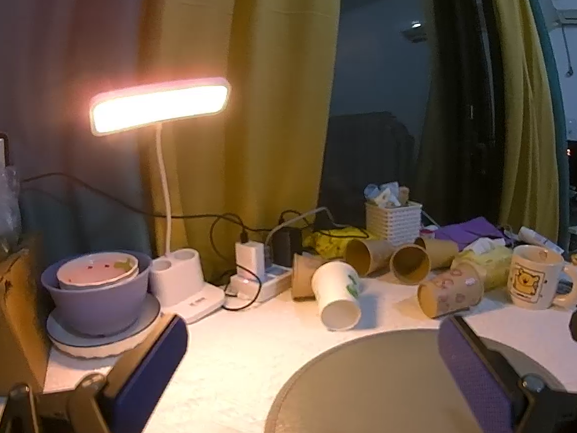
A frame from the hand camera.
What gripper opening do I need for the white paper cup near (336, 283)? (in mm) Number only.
58

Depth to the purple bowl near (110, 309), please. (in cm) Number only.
30

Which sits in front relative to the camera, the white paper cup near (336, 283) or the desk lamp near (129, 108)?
desk lamp

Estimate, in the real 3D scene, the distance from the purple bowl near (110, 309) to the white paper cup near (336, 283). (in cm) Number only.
29

